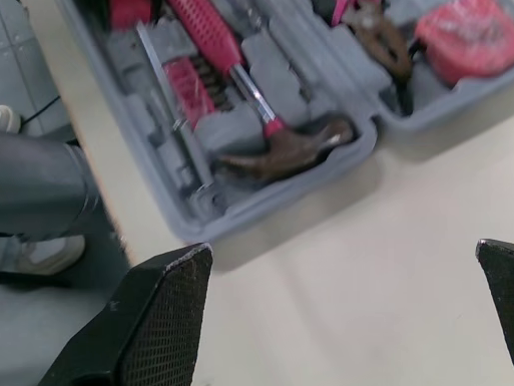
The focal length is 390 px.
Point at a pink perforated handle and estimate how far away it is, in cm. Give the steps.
Pixel: (213, 37)
Opposite edges: (189, 33), (218, 13)
Span in the image = sqrt((218 - 189)**2 + (33 - 13)**2) = 35 px
Actual span ~ 2.1 cm
Depth = focal length * actual span / span in the image = 390 * 2.1 / 35 = 23.4 cm
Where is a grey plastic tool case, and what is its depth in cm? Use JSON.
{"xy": [349, 86], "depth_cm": 21.5}
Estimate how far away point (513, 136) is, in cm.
22.4
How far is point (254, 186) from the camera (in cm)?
20.1
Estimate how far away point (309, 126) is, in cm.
21.5
